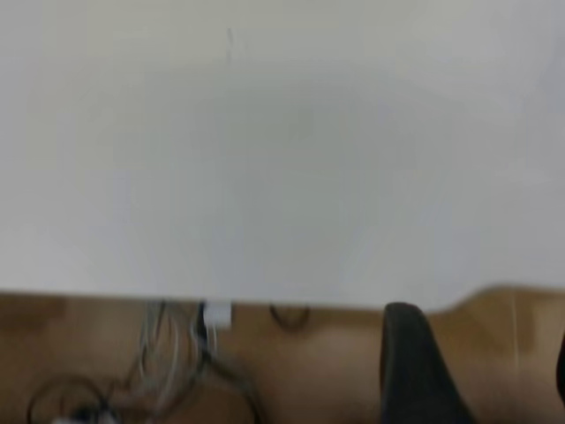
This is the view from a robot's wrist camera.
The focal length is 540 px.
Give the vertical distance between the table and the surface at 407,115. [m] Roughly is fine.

0.00 meters

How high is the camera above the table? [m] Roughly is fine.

0.46 meters

